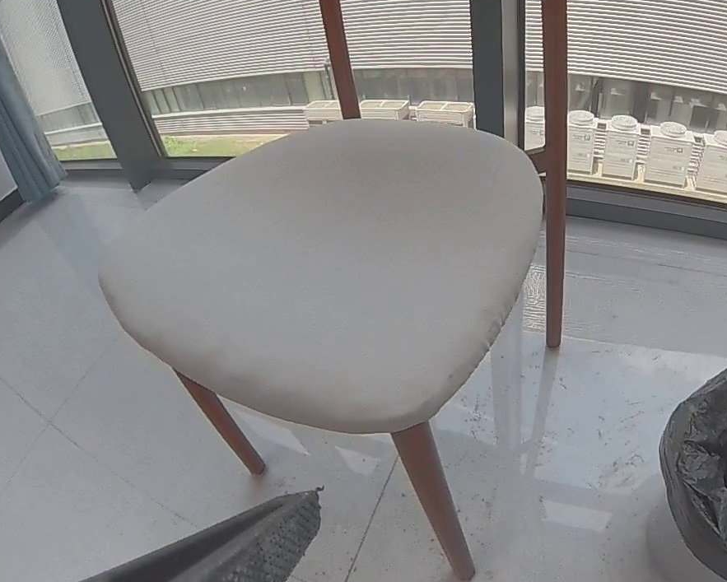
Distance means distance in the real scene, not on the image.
Judging from the image, how far is point <697, 253> from point <413, 3>? Answer: Around 902 millimeters, point to point.
So how far away from us is point <262, 58> in this picture? Answer: 1234 millimeters.
Point <697, 253> is how far from the camera? Answer: Somewhere near 776 millimeters.
Is the camera more than 300 millimeters away from point <650, 317>? True or false? Answer: true
Which lies at the greater depth: point <725, 125> or point <413, 3>? Answer: Probably point <413, 3>.
Tell me the distance between the camera and point <466, 237>. Answer: That's 302 millimeters.
